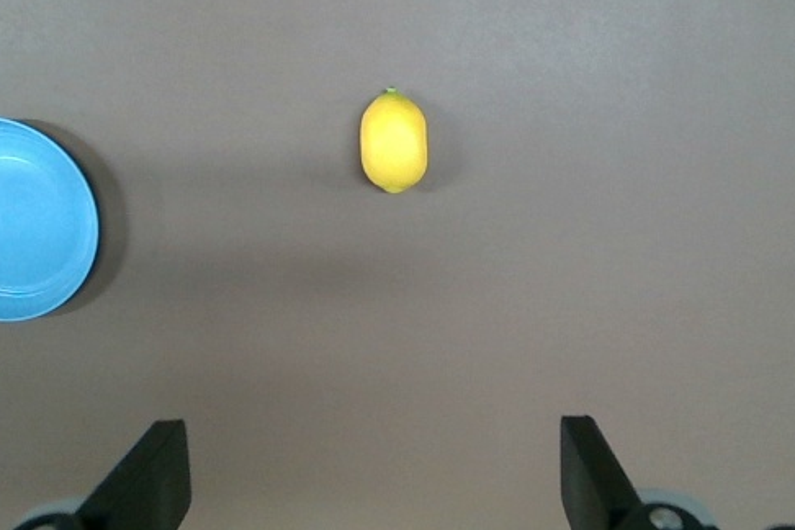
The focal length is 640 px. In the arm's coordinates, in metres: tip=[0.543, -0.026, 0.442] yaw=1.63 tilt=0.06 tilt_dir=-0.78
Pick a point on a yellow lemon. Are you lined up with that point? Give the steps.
Yellow lemon: at (393, 131)
Spot straight below the gripper: (422, 184)
Error right in the picture ≈ -0.023 m
Error up in the picture ≈ 0.053 m
Picture right, in the arm's axes = (cos(yaw), sin(yaw)) = (cos(1.63), sin(1.63)) = (-0.059, 0.998)
Picture up, in the arm's axes = (-sin(yaw), cos(yaw)) = (-0.998, -0.059)
Move = error right * picture right + error up * picture up = -0.023 * (-0.059, 0.998) + 0.053 * (-0.998, -0.059) = (-0.052, -0.026) m
Goal = tip + move = (0.543, -0.026) + (-0.052, -0.026) = (0.491, -0.052) m
Distance to move = sqrt((-0.052)^2 + (-0.026)^2) = 0.058 m
Lined up (within 0.02 m)? 0.058 >= 0.02, so no
